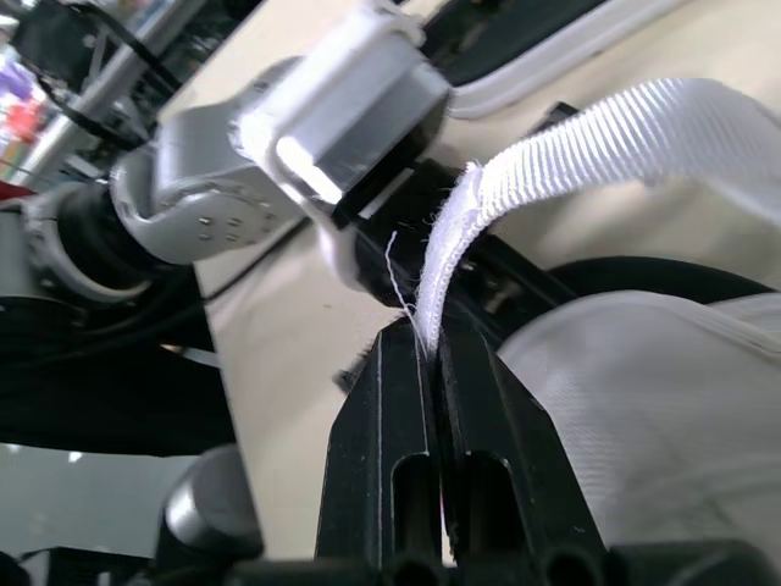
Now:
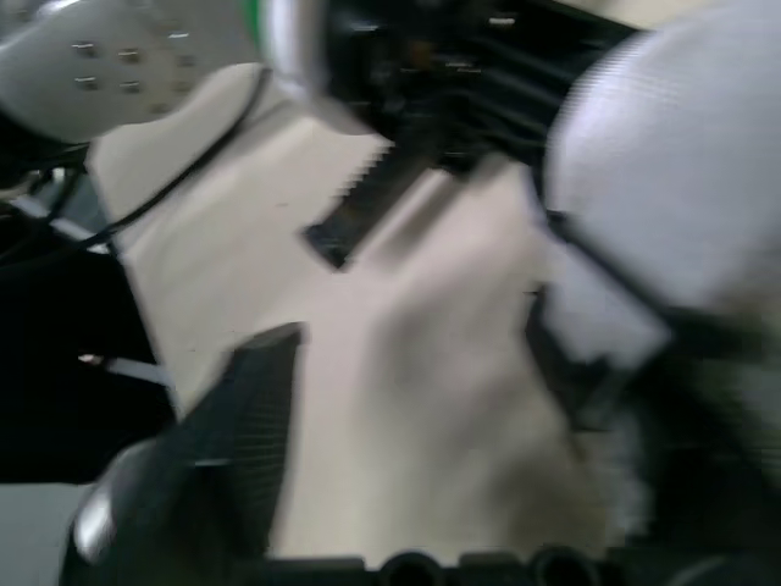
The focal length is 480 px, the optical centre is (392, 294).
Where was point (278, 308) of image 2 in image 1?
[318, 396]
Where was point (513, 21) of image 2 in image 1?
[472, 268]
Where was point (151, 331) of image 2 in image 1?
[230, 391]
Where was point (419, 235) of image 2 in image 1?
hidden
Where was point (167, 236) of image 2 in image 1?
[246, 312]
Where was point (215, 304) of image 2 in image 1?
[275, 381]
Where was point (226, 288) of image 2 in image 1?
[284, 369]
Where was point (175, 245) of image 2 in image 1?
[250, 322]
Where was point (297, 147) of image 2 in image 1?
hidden
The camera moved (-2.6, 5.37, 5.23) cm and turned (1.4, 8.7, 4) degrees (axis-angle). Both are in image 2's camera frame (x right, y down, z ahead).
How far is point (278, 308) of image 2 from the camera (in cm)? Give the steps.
In image 1: (318, 396)
Lens distortion: small
Corrected for the turn = (318, 396) rotated by (-1.4, -8.7, -4) degrees = (249, 420)
Parallax in y = 420 - 308 = 112 px
Pixels from centre = 420 - 294 = 126 px
Depth = (focal length · move down - pixels from centre · move ahead) / parallax = (480 · 5.37 - 126 · 5.23) / 112 = (2577.6 - 658.98) / 112 = 1918.62 / 112 = 17.1 cm
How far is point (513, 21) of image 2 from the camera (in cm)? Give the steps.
In image 1: (472, 268)
Lens distortion: small
Corrected for the turn = (472, 268) rotated by (-1.4, -8.7, -4) degrees = (397, 277)
Parallax in y = 277 - 21 = 256 px
Pixels from centre = 277 - 294 = -17 px
Depth = (focal length · move down - pixels from centre · move ahead) / parallax = (480 · 5.37 - (-17) · 5.23) / 256 = (2577.6 - (-88.91)) / 256 = 2666.51 / 256 = 10.4 cm
